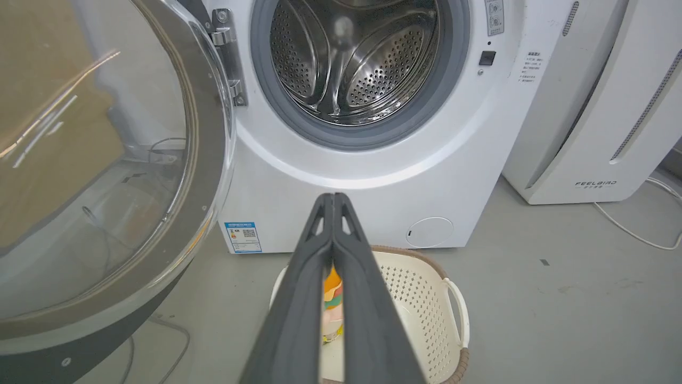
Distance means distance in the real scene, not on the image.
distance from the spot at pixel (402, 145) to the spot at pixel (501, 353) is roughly 0.459 metres
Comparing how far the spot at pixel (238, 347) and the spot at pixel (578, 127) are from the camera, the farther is the spot at pixel (578, 127).
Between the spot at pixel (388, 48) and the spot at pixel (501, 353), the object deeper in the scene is the spot at pixel (388, 48).
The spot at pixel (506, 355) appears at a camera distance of 0.494 metres.
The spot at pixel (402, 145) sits 0.503 metres from the camera.
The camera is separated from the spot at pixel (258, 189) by 0.533 metres.
